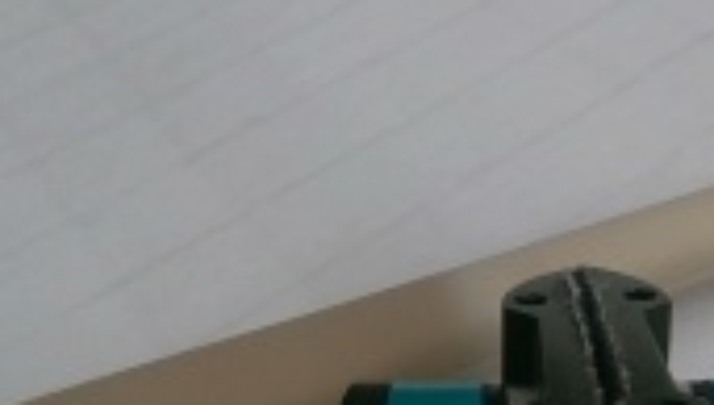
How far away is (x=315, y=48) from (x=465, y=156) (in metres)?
0.05

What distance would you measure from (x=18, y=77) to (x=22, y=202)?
0.126ft

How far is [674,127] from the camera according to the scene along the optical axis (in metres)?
0.16

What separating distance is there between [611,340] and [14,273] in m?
0.12

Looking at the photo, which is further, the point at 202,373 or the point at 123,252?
the point at 123,252

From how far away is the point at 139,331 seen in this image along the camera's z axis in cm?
14.8

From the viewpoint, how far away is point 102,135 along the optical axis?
0.18 meters

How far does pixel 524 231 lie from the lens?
0.15m

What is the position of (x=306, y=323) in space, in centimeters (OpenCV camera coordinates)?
(-0.6, 1.5, 11.3)

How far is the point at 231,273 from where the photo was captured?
154 millimetres

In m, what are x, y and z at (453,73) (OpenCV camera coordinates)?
(0.019, -0.025, 0.181)

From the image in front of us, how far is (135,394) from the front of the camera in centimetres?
11.2

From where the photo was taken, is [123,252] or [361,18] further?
[361,18]

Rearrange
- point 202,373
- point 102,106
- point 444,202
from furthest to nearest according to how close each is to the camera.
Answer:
point 102,106 → point 444,202 → point 202,373

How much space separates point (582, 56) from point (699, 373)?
79 mm

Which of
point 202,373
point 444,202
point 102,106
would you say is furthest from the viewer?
point 102,106

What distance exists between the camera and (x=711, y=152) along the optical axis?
156 millimetres

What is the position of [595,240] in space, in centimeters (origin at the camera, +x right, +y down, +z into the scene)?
(3.7, 0.6, 13.7)

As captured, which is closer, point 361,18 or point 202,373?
point 202,373

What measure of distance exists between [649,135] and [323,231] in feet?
0.20

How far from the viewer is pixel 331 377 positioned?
0.355ft

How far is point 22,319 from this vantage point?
154mm

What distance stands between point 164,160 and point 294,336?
2.92 inches
